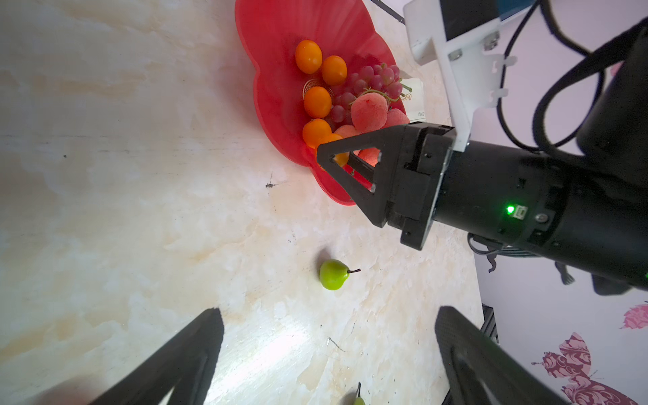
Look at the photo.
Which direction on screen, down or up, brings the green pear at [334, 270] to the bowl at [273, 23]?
up
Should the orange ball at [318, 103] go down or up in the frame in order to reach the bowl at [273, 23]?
up
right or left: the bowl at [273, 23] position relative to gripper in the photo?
left
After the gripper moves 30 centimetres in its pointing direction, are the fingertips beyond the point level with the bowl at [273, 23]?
yes
